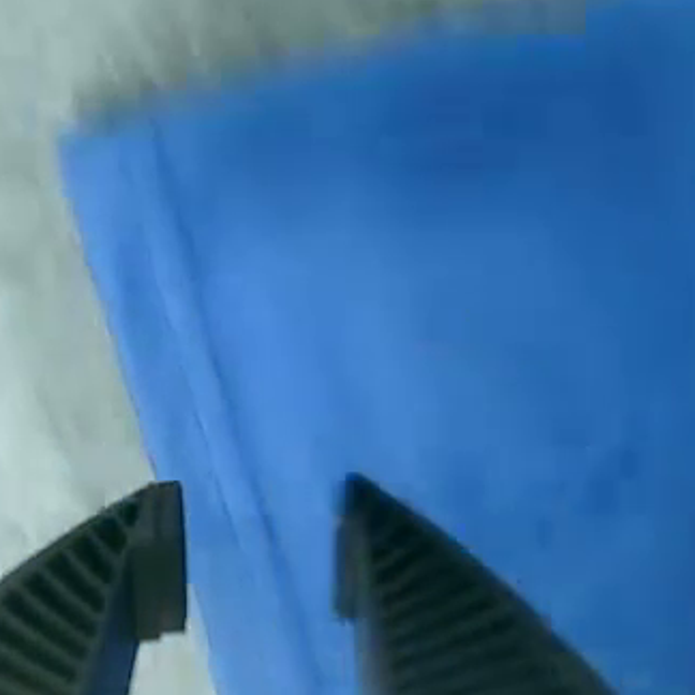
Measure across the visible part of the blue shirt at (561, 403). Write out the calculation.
True size ≈ 13.6 cm
Endpoints: (487, 16), (616, 688)
Apparent size = √((616 - 487)² + (688 - 16)²) = 684 px
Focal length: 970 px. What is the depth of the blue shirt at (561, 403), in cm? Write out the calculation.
Depth = focal length · true size / apparent size = 970 · 13.6 / 684 = 19.3 cm
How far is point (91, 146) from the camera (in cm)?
18.2
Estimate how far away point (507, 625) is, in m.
0.100
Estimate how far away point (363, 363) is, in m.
0.189
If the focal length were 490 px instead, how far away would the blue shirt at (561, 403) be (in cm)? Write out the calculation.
Depth = focal length · true size / apparent size = 490 · 13.6 / 684 = 9.7 cm
